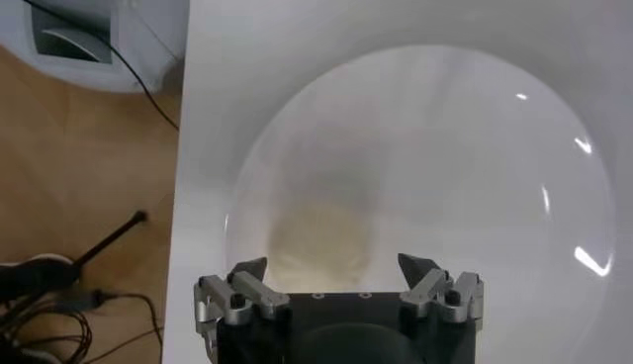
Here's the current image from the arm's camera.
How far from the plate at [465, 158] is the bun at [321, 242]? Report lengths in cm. 13.6
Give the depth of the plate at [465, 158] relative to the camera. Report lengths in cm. 26.5
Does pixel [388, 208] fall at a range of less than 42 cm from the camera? Yes
